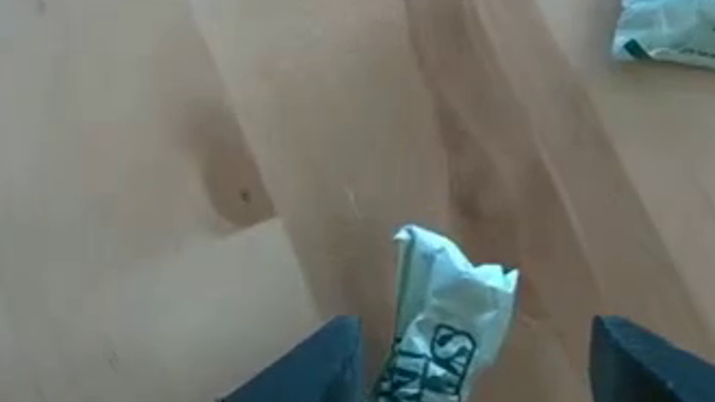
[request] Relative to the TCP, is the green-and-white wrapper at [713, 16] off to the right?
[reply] yes
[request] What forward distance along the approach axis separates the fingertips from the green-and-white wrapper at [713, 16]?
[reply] 24 millimetres ahead.
